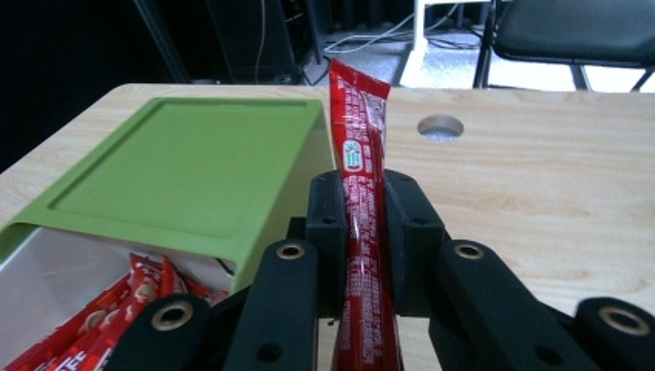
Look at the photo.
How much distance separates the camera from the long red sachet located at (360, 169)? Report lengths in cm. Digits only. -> 10.5
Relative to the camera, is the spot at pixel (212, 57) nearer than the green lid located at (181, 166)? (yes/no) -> no
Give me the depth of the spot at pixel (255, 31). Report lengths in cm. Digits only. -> 150.7
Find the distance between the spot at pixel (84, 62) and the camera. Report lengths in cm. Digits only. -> 127.5
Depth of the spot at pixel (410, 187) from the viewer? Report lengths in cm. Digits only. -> 9.3
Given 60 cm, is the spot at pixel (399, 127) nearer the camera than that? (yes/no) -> yes
